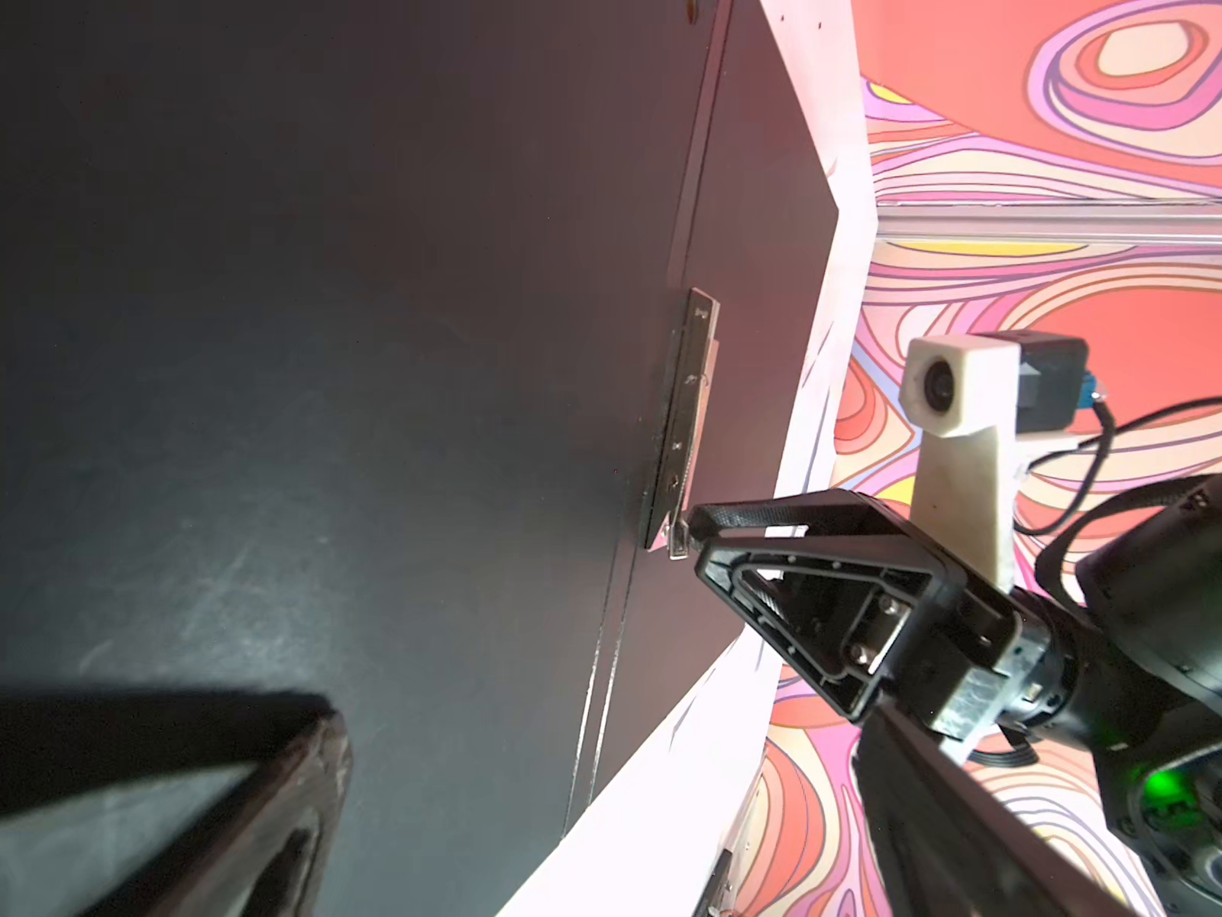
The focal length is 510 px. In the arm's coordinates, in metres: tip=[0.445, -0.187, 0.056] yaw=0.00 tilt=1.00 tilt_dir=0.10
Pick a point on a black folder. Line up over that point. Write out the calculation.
Black folder: at (257, 319)
Where the gripper would land: (430, 650)
Offset right in the image ≈ -0.021 m
Offset up in the image ≈ 0.072 m
Image right, in the arm's axes = (cos(yaw), sin(yaw)) = (cos(0.00), sin(0.00)) = (1.000, 0.000)
Image up, in the arm's axes = (-sin(yaw), cos(yaw)) = (0.000, 1.000)
Move = offset right · image right + offset up · image up = -0.021 · (1.000, 0.000) + 0.072 · (0.000, 1.000) = (-0.021, 0.072) m
New position = tip + move = (0.445, -0.187) + (-0.021, 0.072) = (0.424, -0.115) m
Distance to move = √((-0.021)² + 0.072²) = 0.075 m
Lined up already (within 0.02 m)? 0.075 ≥ 0.02, so no
